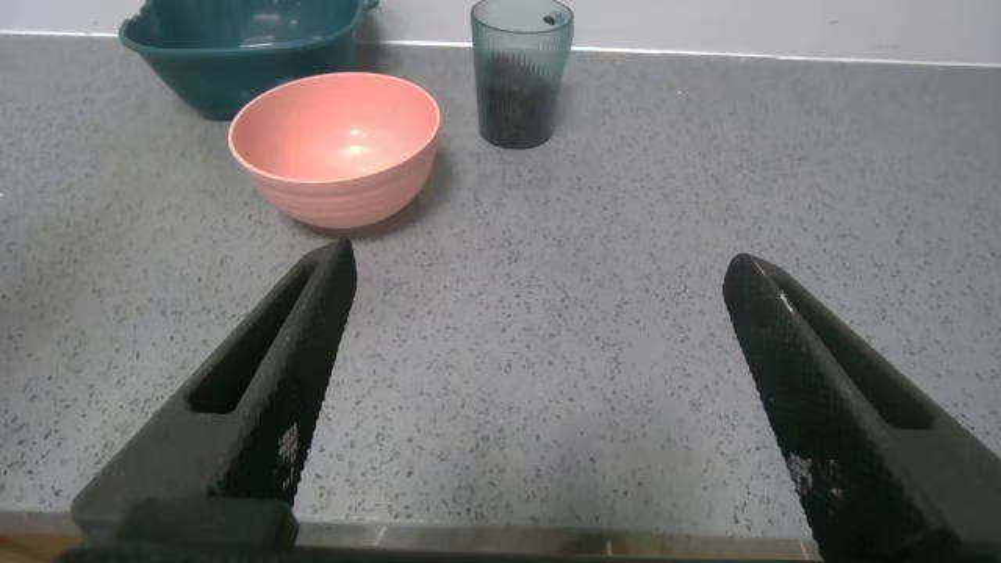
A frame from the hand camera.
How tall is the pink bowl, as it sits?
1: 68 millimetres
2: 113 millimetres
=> 1: 68 millimetres
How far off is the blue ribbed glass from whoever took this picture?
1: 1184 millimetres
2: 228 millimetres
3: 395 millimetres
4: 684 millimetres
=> 3: 395 millimetres
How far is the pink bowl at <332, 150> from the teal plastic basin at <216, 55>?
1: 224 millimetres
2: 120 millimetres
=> 2: 120 millimetres
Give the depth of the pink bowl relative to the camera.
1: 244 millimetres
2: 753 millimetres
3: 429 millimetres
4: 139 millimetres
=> 3: 429 millimetres
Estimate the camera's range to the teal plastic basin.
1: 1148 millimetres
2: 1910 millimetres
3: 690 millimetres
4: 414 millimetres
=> 4: 414 millimetres
